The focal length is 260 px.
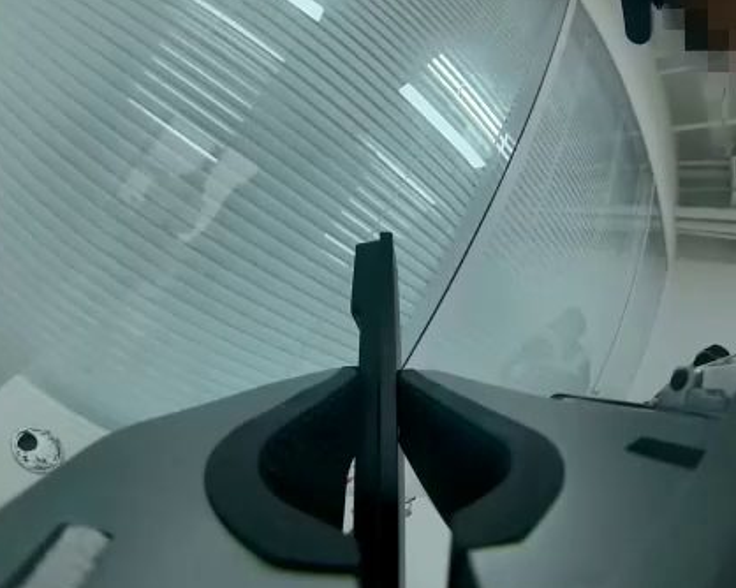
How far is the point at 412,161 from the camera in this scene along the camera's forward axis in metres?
0.391

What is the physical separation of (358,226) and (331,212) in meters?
0.046

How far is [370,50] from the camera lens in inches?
12.02

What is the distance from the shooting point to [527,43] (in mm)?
414

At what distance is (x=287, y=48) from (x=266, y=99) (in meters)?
0.086

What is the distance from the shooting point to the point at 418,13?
309 millimetres

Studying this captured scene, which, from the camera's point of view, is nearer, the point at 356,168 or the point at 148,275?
the point at 148,275

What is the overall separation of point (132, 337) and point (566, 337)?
1003 mm

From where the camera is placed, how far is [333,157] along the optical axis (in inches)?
13.39

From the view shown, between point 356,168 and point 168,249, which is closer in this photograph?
point 168,249

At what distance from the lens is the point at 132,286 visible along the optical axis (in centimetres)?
27.7

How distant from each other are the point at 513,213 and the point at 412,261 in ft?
0.833

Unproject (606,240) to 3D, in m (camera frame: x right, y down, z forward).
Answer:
(0.832, -0.152, 0.727)

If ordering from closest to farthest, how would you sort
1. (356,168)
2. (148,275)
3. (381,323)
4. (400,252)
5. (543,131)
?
(381,323) → (148,275) → (356,168) → (400,252) → (543,131)

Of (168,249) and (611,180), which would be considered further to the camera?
(611,180)

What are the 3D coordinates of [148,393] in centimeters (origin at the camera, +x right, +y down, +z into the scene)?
(-31.0, 15.5, 31.8)

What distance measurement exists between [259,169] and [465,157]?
35.9cm

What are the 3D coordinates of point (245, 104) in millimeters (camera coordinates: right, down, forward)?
(-161, -238, 269)

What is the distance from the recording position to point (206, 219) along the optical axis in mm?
296

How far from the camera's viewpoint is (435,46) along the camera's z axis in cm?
34.2

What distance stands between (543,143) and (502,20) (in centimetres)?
31.8

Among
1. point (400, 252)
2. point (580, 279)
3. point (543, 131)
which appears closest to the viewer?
point (400, 252)

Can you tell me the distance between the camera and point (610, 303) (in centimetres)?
84.5
